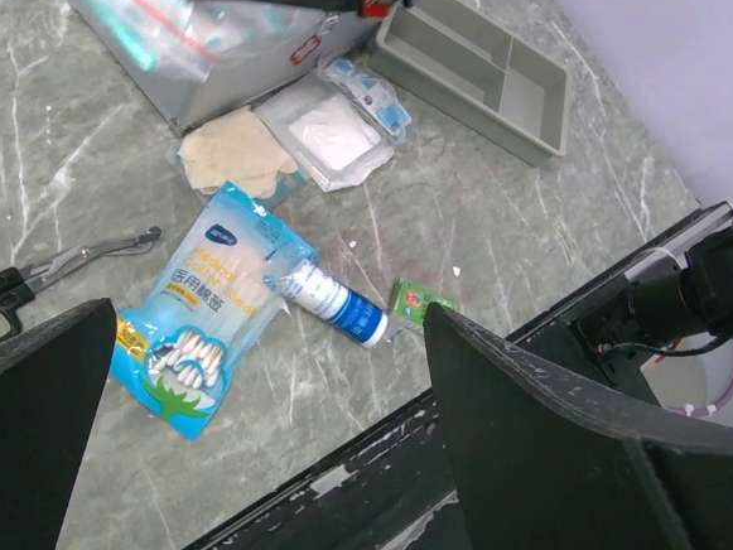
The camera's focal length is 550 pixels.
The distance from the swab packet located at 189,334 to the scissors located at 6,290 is 4.7 in.
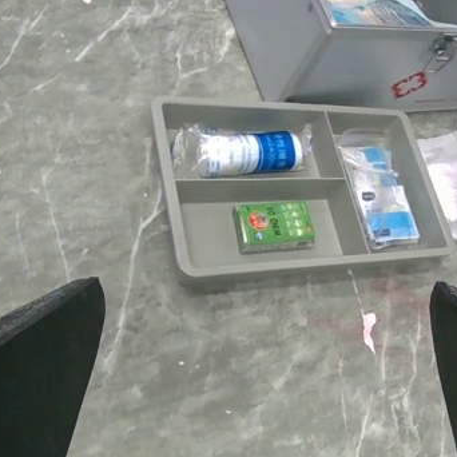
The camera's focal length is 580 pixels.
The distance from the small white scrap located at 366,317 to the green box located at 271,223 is 4.2 in.
